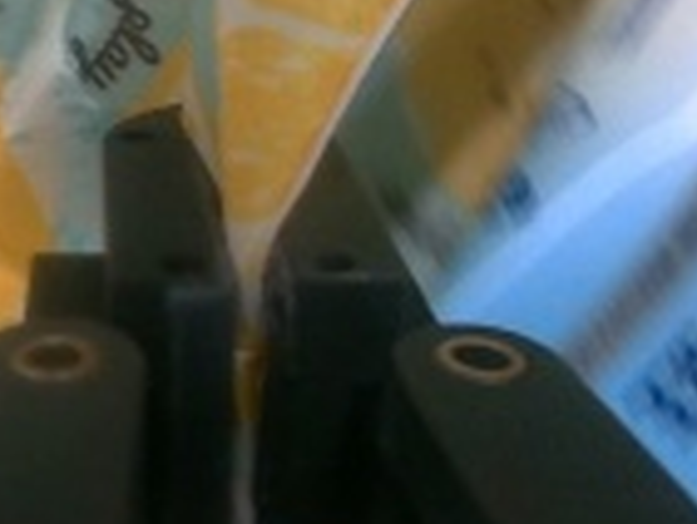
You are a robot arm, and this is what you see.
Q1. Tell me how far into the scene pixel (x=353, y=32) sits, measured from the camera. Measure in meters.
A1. 0.105 m

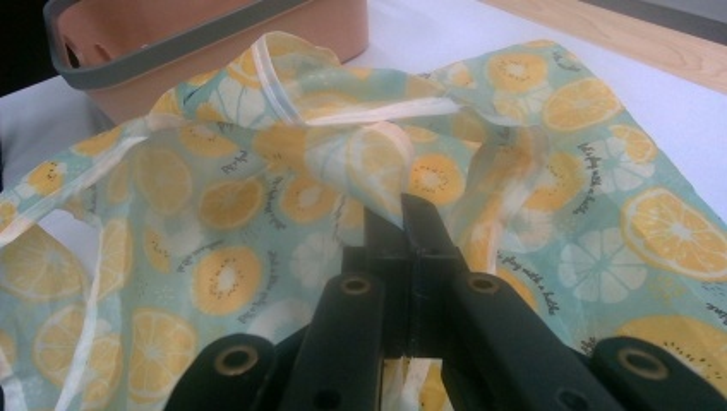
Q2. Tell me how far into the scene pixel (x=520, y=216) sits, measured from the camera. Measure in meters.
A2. 0.221 m

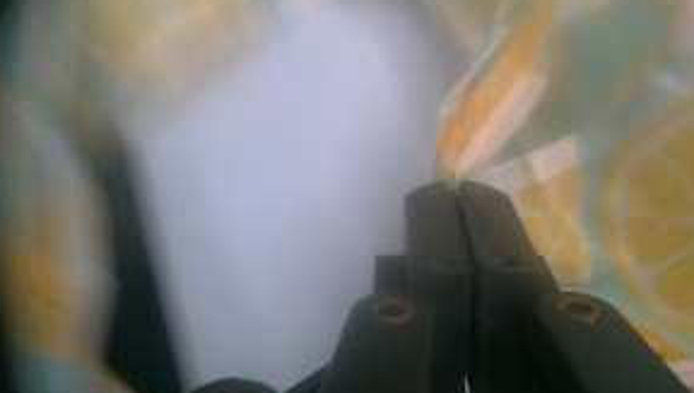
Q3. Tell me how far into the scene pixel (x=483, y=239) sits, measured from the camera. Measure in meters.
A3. 0.087 m

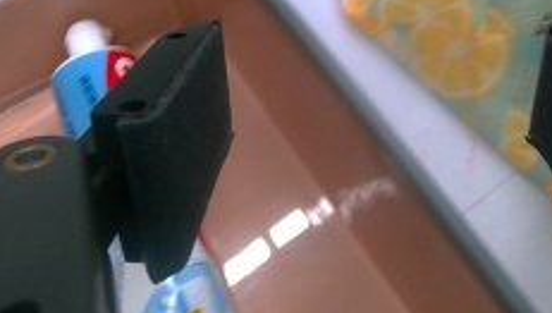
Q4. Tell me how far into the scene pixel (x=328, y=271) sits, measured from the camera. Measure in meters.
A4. 0.217 m

